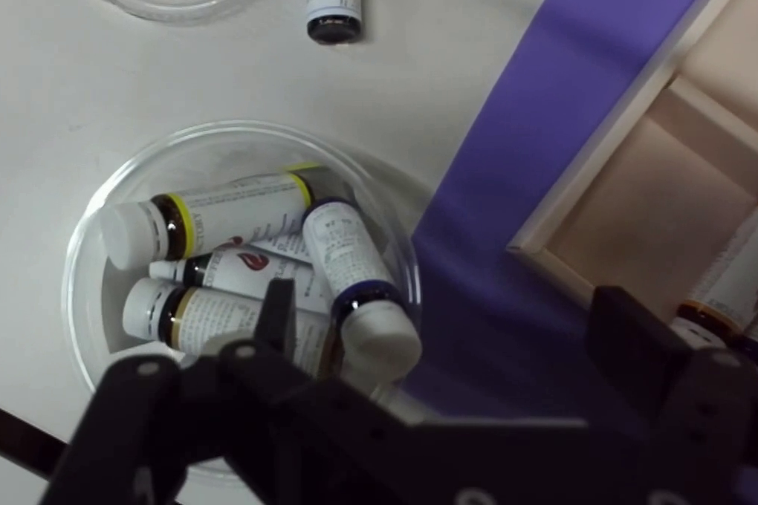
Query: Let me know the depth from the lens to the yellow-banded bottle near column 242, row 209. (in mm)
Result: 196 millimetres
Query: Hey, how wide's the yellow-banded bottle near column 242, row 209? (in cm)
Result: 2.2 centimetres
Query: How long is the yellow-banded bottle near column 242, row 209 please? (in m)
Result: 0.078 metres
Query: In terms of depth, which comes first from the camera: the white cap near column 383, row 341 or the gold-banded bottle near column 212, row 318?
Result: The white cap
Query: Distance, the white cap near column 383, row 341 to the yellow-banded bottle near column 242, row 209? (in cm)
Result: 7.3 centimetres
